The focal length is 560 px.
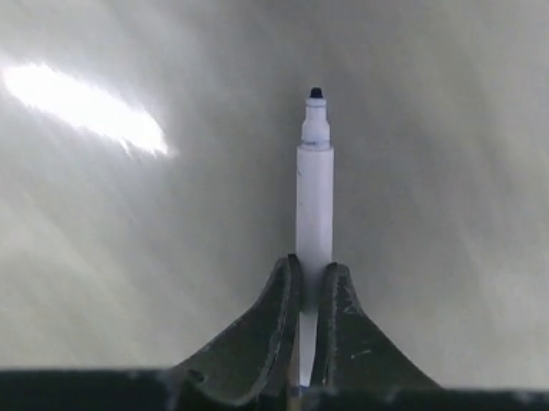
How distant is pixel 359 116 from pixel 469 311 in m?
0.07

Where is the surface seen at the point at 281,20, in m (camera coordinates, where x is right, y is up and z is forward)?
(0.002, 0.043, 0.131)

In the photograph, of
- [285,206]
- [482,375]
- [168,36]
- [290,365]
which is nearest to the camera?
[290,365]

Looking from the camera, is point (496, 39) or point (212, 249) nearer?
point (496, 39)

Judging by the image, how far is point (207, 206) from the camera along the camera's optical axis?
0.15 meters

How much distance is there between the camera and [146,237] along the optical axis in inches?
6.07

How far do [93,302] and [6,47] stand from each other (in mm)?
70

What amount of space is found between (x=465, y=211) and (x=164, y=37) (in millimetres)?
92

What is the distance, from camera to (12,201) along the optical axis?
14.8cm

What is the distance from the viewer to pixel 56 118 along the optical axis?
139mm

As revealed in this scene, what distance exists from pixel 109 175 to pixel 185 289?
3.9 centimetres

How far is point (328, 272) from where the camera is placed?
0.435 feet

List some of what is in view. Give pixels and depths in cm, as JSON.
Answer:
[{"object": "white pen", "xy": [316, 182], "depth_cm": 13.6}]

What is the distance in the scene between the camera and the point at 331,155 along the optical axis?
137 mm

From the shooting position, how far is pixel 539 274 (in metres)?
0.17

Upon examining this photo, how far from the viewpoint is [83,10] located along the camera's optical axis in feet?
0.42

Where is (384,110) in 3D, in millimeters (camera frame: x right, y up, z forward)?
(28, 24, 141)

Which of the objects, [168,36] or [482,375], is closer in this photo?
[168,36]
